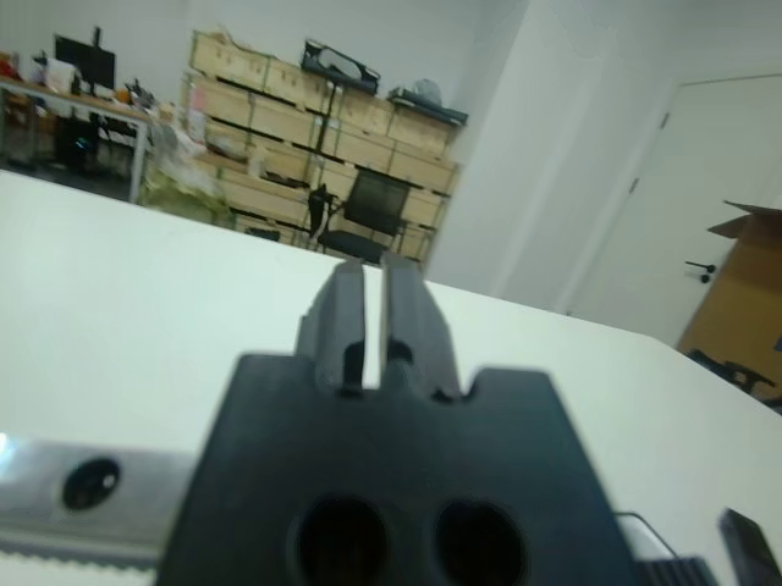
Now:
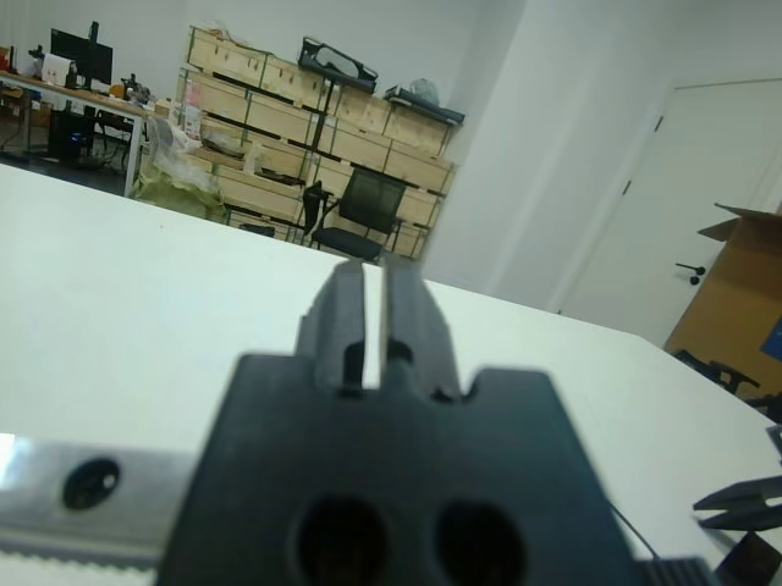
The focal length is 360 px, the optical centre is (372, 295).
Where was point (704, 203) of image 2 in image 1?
[711, 201]
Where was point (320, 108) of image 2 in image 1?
[323, 110]
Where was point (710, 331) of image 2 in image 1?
[722, 330]
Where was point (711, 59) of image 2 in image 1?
[717, 55]
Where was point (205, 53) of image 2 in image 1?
[208, 56]
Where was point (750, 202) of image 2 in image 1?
[758, 199]
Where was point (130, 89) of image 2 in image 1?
[134, 94]
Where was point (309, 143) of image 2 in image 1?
[313, 146]
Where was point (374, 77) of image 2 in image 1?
[376, 78]
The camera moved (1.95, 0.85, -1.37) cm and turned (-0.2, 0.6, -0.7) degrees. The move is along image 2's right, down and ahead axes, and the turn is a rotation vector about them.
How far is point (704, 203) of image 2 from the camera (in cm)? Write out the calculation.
Same point in image 1: (711, 201)
Lens distortion: small
With the camera's turn undone = (711, 201) rotated by (0.2, -0.6, 0.7) degrees = (705, 205)
Parallax in y = 205 - 203 = 2 px, too small to triangulate
Estimated depth ~ 229.9 cm
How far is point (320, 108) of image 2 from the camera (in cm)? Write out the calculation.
Same point in image 1: (323, 110)
Lens distortion: small
With the camera's turn undone = (323, 110) rotated by (0.2, -0.6, 0.7) degrees = (321, 108)
Parallax in x = 321 - 320 = 1 px, too small to triangulate
Estimated depth ~ 328.4 cm
